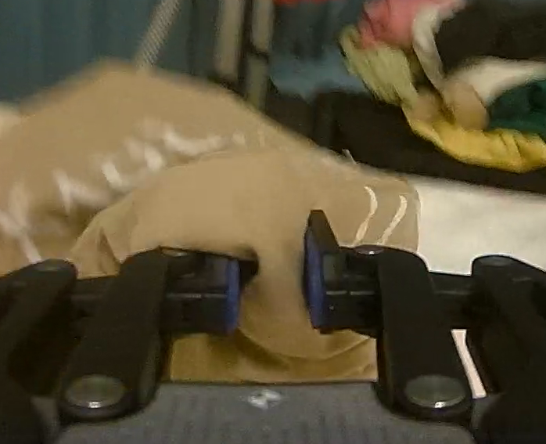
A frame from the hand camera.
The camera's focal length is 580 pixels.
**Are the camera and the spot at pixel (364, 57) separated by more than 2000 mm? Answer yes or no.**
No

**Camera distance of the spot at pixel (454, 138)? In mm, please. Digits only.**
911

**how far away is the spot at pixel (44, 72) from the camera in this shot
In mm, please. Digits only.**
1468

